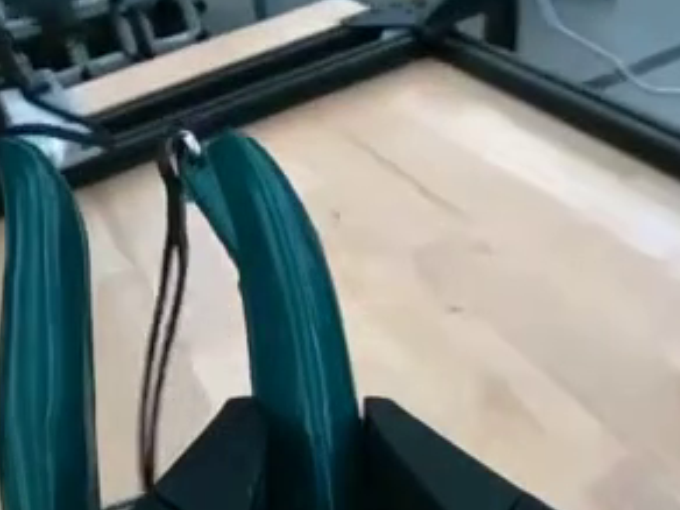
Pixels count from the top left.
**Taking 7 cm as the threshold, is point <227, 208> beyond it from the camera? True or false?**
true

**how far the shears at <299, 401> from point <597, 154>
Use a full sentence.**
In the real scene, the shears at <299, 401> and point <597, 154> are separated by 44.8 cm, point to point.

**Quick one: depth of point <166, 487>? Use a full sentence.**
Relative to the camera, point <166, 487> sits at a depth of 7.4 cm.

